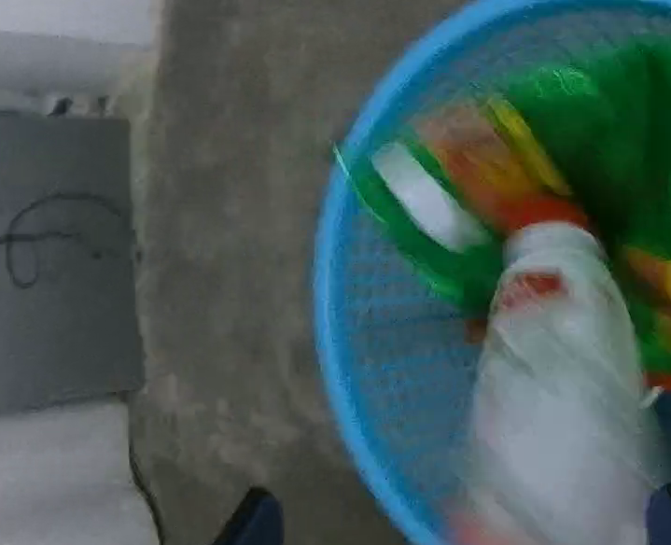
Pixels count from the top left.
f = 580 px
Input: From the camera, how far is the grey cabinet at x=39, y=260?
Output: 97.9 cm
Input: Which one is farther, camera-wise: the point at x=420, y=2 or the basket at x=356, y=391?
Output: The point at x=420, y=2
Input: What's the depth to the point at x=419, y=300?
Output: 29.0 cm
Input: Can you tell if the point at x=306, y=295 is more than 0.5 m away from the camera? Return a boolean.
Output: True
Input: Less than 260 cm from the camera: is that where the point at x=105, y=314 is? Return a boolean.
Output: True
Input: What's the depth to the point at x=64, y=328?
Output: 99.1 cm
